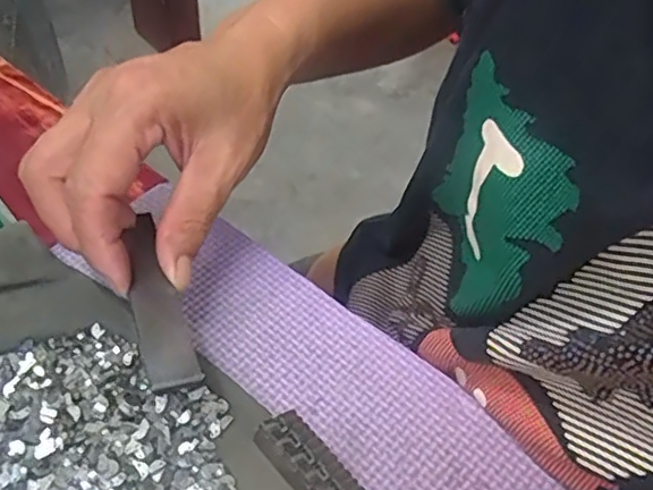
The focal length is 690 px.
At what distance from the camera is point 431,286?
13.09 inches

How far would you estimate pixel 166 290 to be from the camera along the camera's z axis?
27.1cm

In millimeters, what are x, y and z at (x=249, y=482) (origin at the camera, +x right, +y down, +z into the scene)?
(-29, 88, 256)

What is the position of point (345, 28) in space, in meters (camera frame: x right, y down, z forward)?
(0.009, -0.108, 0.345)

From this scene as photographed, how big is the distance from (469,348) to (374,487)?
6.4 cm

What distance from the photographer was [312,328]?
30.8 cm

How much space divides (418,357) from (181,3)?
158.0 centimetres

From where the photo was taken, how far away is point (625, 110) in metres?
0.20

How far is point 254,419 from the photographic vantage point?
0.897ft

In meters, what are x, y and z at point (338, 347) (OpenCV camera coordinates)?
(0.005, 0.045, 0.303)

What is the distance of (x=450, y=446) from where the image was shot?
0.28 m

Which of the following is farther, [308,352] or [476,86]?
[308,352]

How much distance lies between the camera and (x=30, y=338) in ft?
0.92

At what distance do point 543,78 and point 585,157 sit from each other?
1.17 inches

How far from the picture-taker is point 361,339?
30.6cm

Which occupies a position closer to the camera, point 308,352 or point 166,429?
point 166,429

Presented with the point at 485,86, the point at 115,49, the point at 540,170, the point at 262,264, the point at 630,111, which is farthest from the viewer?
the point at 115,49

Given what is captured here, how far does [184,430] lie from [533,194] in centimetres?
15.5

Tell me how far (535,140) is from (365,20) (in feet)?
0.50

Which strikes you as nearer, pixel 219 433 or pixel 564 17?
pixel 564 17

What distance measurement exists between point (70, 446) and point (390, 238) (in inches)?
7.70

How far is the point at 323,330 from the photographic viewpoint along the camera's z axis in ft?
1.01

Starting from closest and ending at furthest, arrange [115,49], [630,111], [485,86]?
[630,111], [485,86], [115,49]
